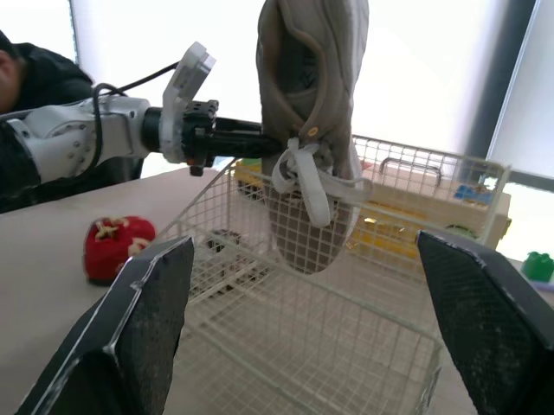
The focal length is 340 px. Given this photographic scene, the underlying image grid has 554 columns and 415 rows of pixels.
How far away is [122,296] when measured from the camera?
0.214 feet

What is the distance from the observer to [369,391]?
329 mm

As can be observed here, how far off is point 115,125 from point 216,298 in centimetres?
24.0

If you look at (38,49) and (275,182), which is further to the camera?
(38,49)

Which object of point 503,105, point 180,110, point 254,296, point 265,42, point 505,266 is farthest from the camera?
point 503,105

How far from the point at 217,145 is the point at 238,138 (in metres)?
0.024

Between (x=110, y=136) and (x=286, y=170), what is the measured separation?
186 mm

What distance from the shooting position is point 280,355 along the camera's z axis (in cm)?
36.4

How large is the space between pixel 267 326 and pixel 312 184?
22.2 cm

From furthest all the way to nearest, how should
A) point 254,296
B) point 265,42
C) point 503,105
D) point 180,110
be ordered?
point 503,105
point 254,296
point 180,110
point 265,42

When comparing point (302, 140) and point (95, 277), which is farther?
point (95, 277)

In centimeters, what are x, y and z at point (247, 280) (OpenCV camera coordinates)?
(-3.8, 9.4, 45.1)

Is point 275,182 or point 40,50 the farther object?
point 40,50

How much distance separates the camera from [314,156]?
273 mm

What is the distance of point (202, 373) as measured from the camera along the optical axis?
1.099ft

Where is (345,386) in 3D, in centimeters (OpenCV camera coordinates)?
(6.9, 17.4, 33.2)

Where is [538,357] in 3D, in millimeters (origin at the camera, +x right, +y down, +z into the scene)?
(45, 25, 57)

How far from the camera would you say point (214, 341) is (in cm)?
37.3

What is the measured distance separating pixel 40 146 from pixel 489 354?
349mm

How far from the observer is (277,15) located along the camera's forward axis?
0.225 m

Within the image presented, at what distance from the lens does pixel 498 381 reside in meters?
0.065

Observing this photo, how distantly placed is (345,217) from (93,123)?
252 mm

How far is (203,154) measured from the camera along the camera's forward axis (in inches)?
13.63
